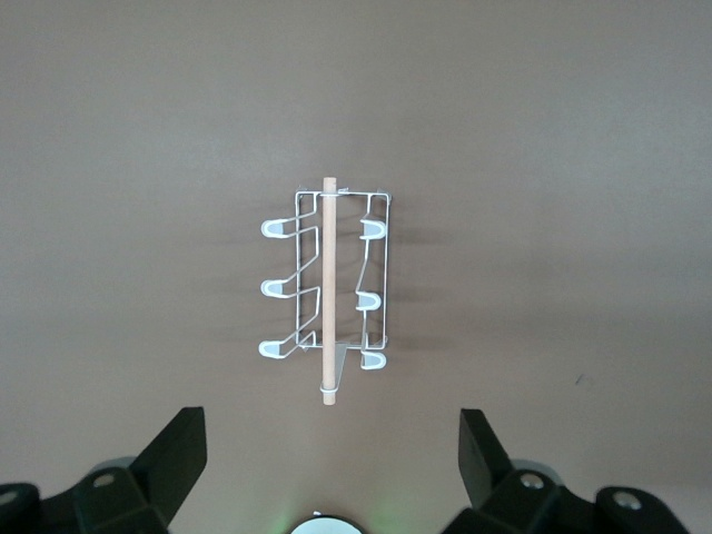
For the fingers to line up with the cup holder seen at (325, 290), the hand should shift 2.6 cm left.
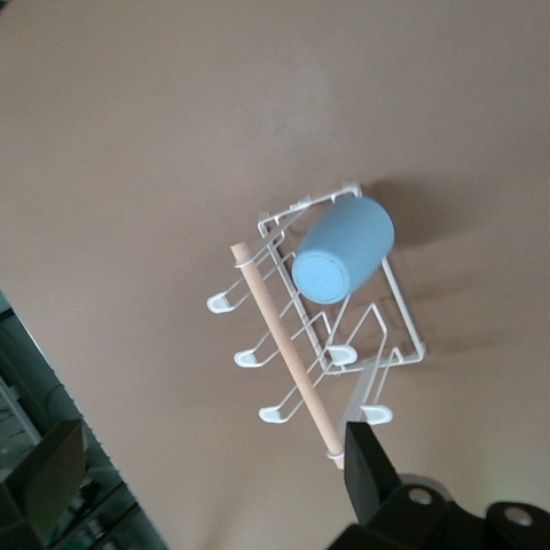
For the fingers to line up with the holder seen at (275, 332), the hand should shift 4.1 cm right.
